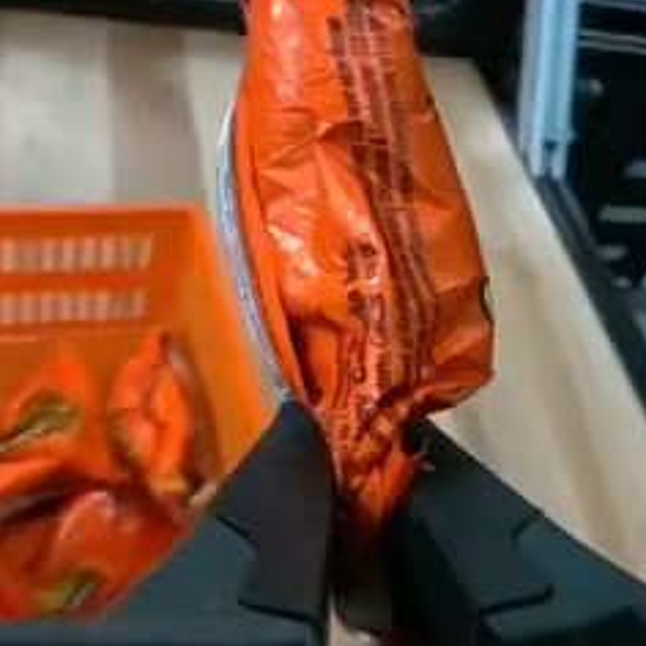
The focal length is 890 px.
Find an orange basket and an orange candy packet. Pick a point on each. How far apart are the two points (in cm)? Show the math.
Orange basket: at (47, 247), depth ≈ 31.8 cm
Orange candy packet: at (354, 151), depth ≈ 9.2 cm
Gap in the image plane ≈ 8.7 cm
Depth gap = 31.8 − 9.2 = 22.6 cm
Distance = √(gap in the image plane² + depth gap²) = √(8.7² + 22.6²) = 24.2 cm
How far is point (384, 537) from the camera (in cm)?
8.3
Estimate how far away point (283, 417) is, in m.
0.10
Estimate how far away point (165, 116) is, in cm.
44.7
